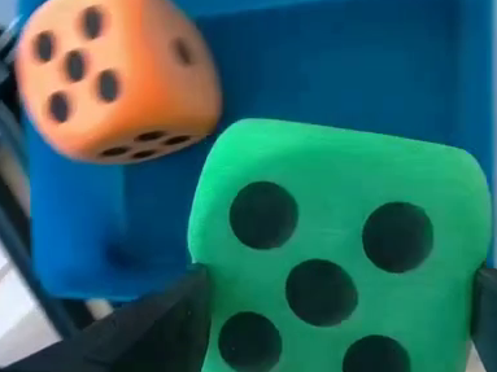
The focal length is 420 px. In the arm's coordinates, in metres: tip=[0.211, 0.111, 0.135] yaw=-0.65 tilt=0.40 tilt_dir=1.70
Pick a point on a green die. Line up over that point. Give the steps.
Green die: pixel (341, 220)
Where the gripper would land: (342, 277)
Error right in the picture ≈ 0.002 m
Error up in the picture ≈ 0.015 m
Picture right, in the arm's axes = (cos(yaw), sin(yaw)) = (cos(-0.65), sin(-0.65)) = (0.796, -0.605)
Picture up, in the arm's axes = (-sin(yaw), cos(yaw)) = (0.605, 0.796)
Move = error right × picture right + error up × picture up = 0.002 × (0.796, -0.605) + 0.015 × (0.605, 0.796) = (0.011, 0.011) m
New position = tip + move = (0.211, 0.111) + (0.011, 0.011) = (0.222, 0.122) m
Length of the move = √(0.011² + 0.011²) = 0.016 m
Lined up to begin with (within 0.02 m)? 0.016 < 0.02, so yes
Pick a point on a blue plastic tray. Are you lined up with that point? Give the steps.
Blue plastic tray: pixel (353, 46)
Where the gripper would land: (342, 277)
Error right in the picture ≈ -0.024 m (as if seen from straight overhead; perspective puts the point's pixel right of the landing spot)
Error up in the picture ≈ 0.105 m
Picture right, in the arm's axes = (cos(yaw), sin(yaw)) = (cos(-0.65), sin(-0.65)) = (0.796, -0.605)
Picture up, in the arm's axes = (-sin(yaw), cos(yaw)) = (0.605, 0.796)
Move = error right × picture right + error up × picture up = -0.024 × (0.796, -0.605) + 0.105 × (0.605, 0.796) = (0.044, 0.098) m
New position = tip + move = (0.211, 0.111) + (0.044, 0.098) = (0.255, 0.209) m
Length of the move = √(0.044² + 0.098²) = 0.107 m
Lined up (within 0.02 m)? 0.107 ≥ 0.02, so no
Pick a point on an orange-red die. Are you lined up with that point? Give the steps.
Orange-red die: pixel (120, 82)
Where the gripper would land: (342, 277)
Error right in the picture ≈ -0.123 m
Error up in the picture ≈ 0.072 m
Picture right, in the arm's axes = (cos(yaw), sin(yaw)) = (cos(-0.65), sin(-0.65)) = (0.796, -0.605)
Picture up, in the arm's axes = (-sin(yaw), cos(yaw)) = (0.605, 0.796)
Move = error right × picture right + error up × picture up = -0.123 × (0.796, -0.605) + 0.072 × (0.605, 0.796) = (-0.054, 0.132) m
New position = tip + move = (0.211, 0.111) + (-0.054, 0.132) = (0.157, 0.243) m
Length of the move = √((-0.054)² + 0.132²) = 0.143 m
Lined up (within 0.02 m)? 0.143 ≥ 0.02, so no
